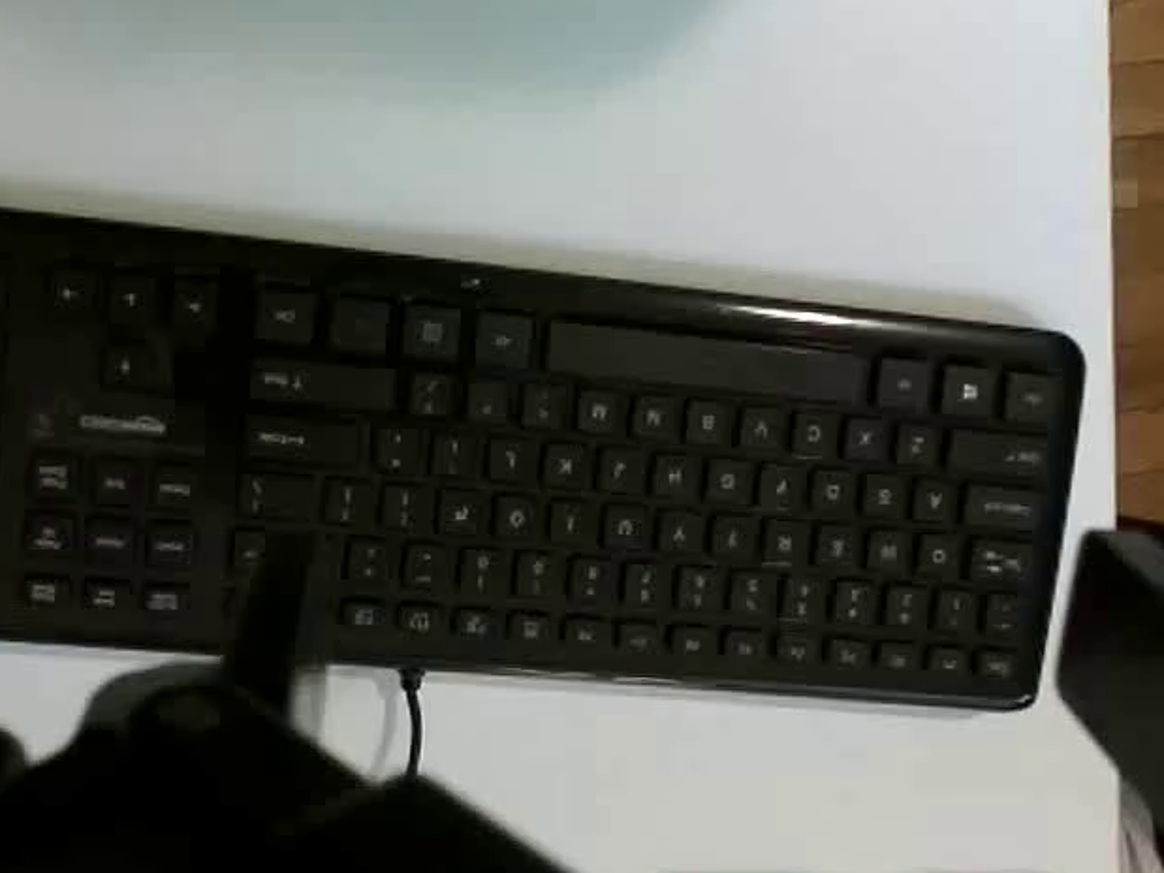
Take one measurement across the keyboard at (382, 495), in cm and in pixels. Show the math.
Physical size ≈ 13.7 cm
Endpoints: (364, 664), (408, 256)
Size in pixels = √((408 - 364)² + (664 - 256)²) = 410 px
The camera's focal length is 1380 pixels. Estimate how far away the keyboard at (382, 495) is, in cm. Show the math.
Depth = focal length × physical size / size in pixels = 1380 × 13.7 / 410 = 46.1 cm
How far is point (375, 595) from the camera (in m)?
0.461
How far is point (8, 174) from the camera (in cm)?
43.9
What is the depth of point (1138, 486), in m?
1.445
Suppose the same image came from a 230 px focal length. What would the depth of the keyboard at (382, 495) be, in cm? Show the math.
Depth = focal length × physical size / size in pixels = 230 × 13.7 / 410 = 7.7 cm
